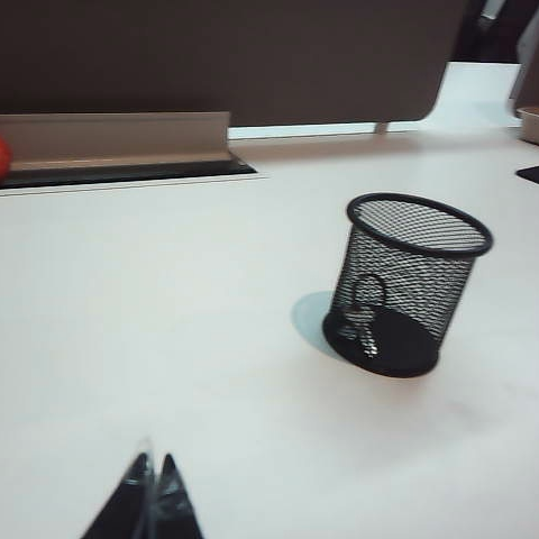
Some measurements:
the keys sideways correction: right 11.5 cm
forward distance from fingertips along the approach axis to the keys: 22.0 cm
